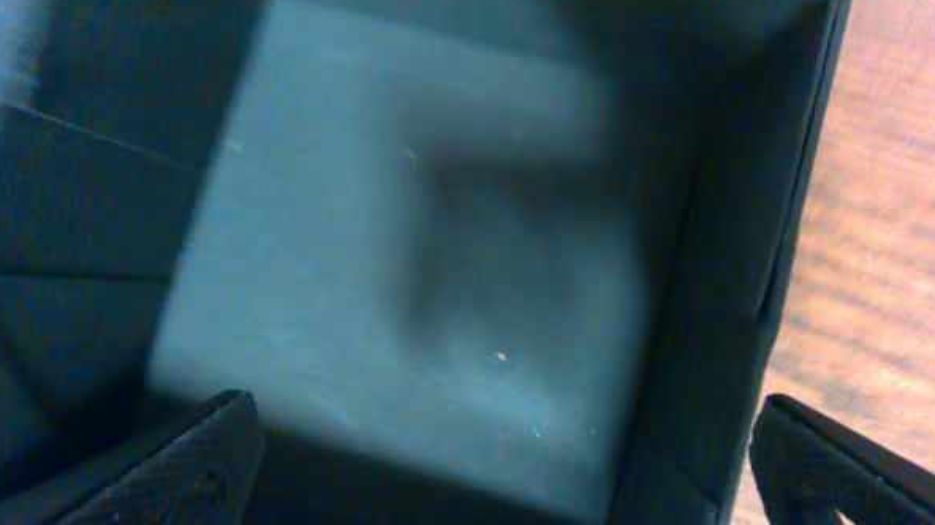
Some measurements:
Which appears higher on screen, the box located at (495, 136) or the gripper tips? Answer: The box located at (495, 136).
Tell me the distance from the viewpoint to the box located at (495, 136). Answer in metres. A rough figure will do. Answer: Approximately 0.19 metres.
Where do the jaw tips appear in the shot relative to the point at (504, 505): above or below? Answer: Above.
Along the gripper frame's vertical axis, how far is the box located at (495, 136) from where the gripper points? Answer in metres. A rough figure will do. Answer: 0.02 metres up.
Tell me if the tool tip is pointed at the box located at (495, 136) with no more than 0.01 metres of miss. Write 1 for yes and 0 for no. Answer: 0
